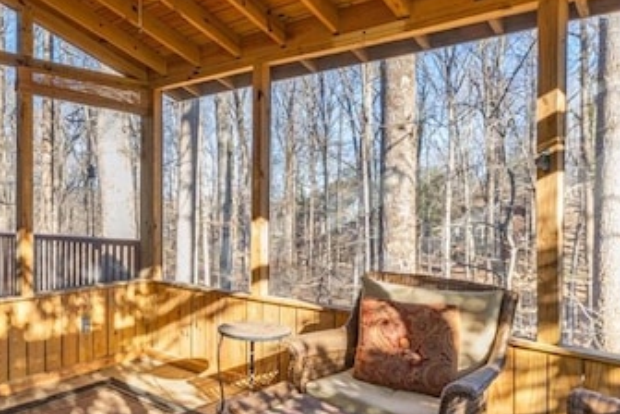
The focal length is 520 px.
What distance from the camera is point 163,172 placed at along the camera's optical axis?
196 inches

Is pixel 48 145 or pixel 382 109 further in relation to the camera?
pixel 382 109

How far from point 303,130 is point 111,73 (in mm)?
2279

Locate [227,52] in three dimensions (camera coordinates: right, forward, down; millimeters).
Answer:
(-726, 4440, -1328)

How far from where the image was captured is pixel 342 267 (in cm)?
583

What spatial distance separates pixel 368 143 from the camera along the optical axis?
5.68 m

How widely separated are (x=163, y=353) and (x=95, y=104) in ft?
8.01

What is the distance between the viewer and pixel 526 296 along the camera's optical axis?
16.3ft

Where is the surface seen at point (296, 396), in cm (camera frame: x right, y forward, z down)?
(-9, 284, 103)

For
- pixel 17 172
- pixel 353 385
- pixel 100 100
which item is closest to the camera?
pixel 353 385

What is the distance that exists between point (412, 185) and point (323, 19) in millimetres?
2195

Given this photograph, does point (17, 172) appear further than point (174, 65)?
No

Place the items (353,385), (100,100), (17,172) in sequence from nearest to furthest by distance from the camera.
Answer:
(353,385) < (17,172) < (100,100)

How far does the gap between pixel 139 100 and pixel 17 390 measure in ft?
9.30

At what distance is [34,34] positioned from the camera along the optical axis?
3.91 metres

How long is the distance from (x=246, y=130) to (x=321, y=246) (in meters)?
1.57

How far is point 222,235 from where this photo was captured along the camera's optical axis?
5948mm

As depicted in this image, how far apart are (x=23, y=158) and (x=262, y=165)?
195 cm

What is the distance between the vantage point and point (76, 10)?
13.1 ft

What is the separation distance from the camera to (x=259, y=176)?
431 centimetres

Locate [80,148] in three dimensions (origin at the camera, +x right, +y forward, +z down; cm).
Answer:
(-204, 430, -52)

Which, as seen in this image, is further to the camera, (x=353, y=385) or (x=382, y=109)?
(x=382, y=109)

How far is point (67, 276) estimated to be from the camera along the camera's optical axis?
422cm
